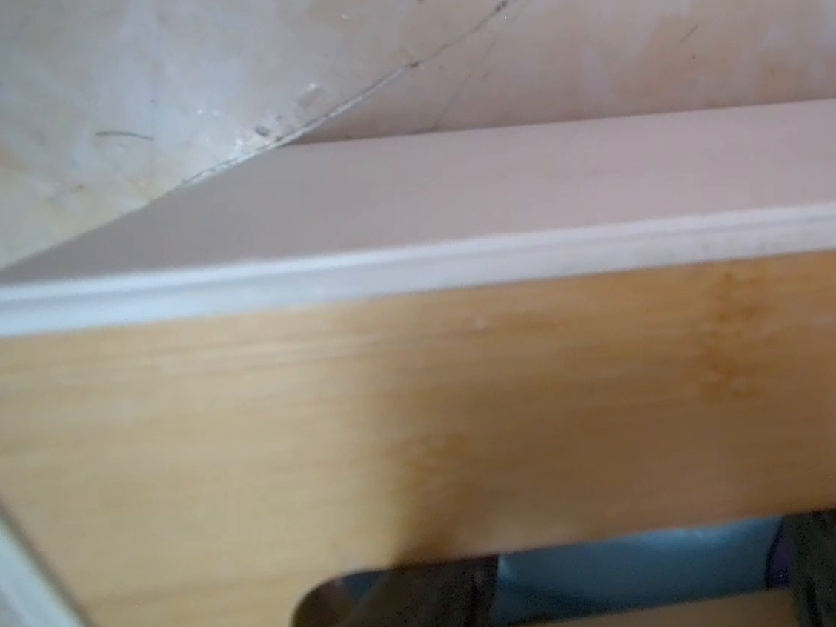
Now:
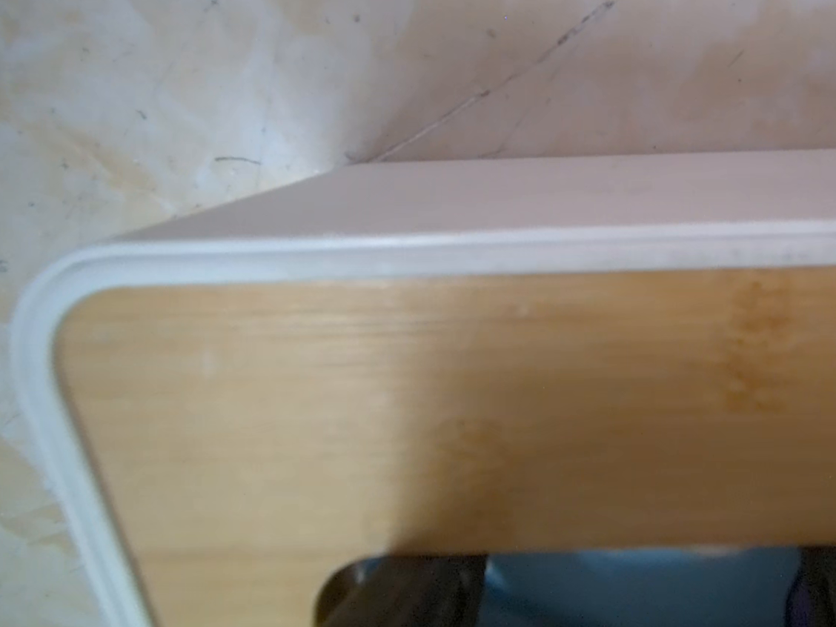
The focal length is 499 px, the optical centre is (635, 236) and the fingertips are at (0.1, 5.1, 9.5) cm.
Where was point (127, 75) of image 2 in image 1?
out of view
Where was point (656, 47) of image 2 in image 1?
[605, 19]
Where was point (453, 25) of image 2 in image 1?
out of view
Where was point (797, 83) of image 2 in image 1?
[753, 61]
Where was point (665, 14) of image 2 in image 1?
out of view
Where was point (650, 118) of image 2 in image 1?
[599, 94]
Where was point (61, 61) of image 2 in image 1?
out of view
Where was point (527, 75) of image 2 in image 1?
[462, 45]
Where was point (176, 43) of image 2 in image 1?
out of view
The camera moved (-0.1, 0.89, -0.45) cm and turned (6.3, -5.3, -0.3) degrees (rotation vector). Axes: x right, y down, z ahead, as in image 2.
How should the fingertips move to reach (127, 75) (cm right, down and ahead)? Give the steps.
Same point in image 1: out of view, so can't triangulate
Depth by eye ~ 11.3 cm
Right of the camera ~ -11.6 cm
Down from the camera ~ -3.4 cm
From the fingertips = (right, down, depth) - fingertips = (-11.6, -3.4, 11.3) - (0.1, 5.1, 9.5) = (-11.7, -8.5, 1.8) cm
Would closing now pinch that exact spot? no
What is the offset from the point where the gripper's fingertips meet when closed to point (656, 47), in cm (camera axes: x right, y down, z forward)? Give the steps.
Same point in image 1: (605, 19)
Lens distortion: small
With the camera's turn undone = (605, 19) rotated by (-6.3, 5.3, 0.3) degrees = (652, 82)
Disparity in y = 82 - 47 = 35 px
Pixels from centre = 82 - 236 = -154 px
Depth = (focal length * move down - pixels from centre * move ahead) / disparity = (499 * 0.89 - (-154) * (-0.45)) / 35 = (444.11 - 69.3) / 35 = 374.81 / 35 = 10.7 cm
Right of the camera ~ 0.4 cm
Down from the camera ~ -3.8 cm
From the fingertips = (right, down, depth) - fingertips = (0.4, -3.8, 10.7) - (0.1, 5.1, 9.5) = (0.3, -8.9, 1.2) cm
Would closing now pinch that exact spot? no
